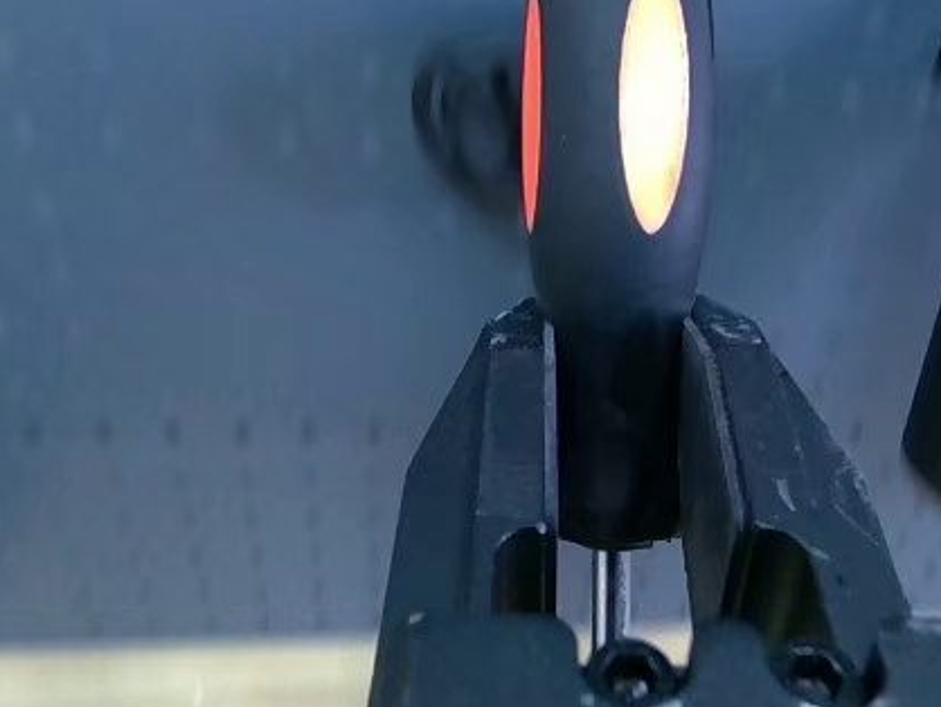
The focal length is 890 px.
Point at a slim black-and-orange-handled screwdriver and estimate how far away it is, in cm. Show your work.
Position in the image: (615, 156)
Opposite edges: (523, 206), (705, 206)
Span in the image = 705 - 523 = 182 px
Physical span: about 2.4 cm
Distance = focal length * physical span / span in the image = 890 * 2.4 / 182 = 11.7 cm
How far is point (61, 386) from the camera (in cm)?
30.5
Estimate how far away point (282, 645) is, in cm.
40.1
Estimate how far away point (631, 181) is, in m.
0.11
